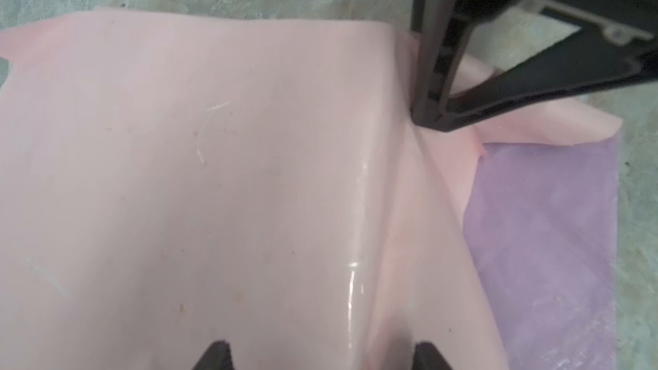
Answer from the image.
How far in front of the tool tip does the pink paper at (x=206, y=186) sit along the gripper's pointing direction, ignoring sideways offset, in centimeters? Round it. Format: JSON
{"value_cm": 5}

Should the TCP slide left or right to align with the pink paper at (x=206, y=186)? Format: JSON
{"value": "left"}

